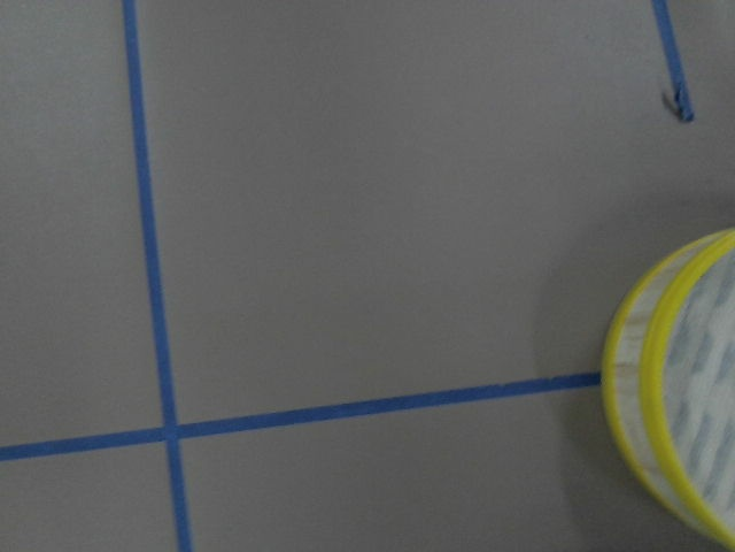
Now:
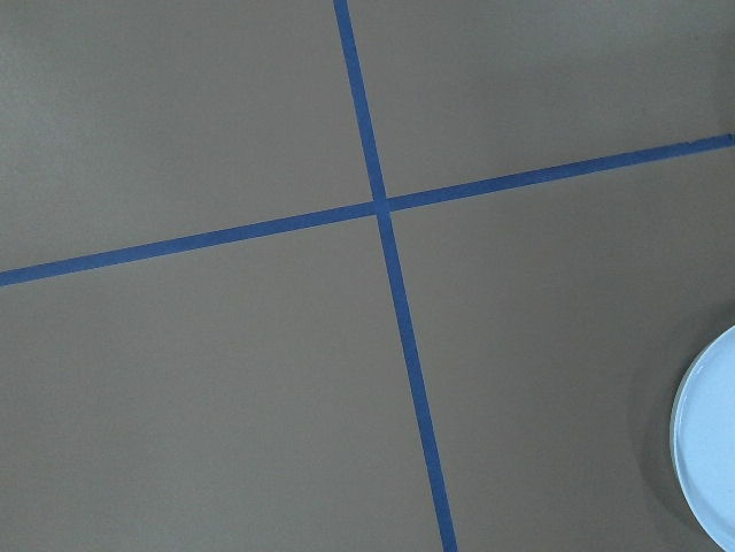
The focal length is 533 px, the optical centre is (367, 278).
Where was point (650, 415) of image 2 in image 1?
out of view
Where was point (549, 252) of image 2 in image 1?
[340, 495]
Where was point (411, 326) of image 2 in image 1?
out of view
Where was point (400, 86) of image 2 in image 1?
[202, 308]
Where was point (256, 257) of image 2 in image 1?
[42, 476]
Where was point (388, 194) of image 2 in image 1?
[180, 421]
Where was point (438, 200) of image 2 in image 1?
[229, 431]
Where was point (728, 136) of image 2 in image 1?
[546, 381]
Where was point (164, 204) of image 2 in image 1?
out of view
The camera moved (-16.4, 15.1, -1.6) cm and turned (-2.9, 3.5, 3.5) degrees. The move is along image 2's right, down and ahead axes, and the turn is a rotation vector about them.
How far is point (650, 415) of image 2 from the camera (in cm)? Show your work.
In image 1: out of view, so can't triangulate
Depth by eye: about 38.3 cm
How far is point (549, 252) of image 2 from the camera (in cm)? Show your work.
In image 1: (340, 495)
Lens distortion: small
Without the rotation = (340, 495) rotated by (2.9, -3.5, -3.5) degrees = (320, 467)
Parallax in x = 320 - 549 = -229 px
Pixels from centre = 320 - 367 = -47 px
Depth = (focal length * move right - pixels from centre * move ahead) / parallax = (533 * (-16.4) - (-47) * (-1.6)) / (-229) = (-8741.2 - 75.2) / (-229) = -8816.4 / (-229) = 38.5 cm
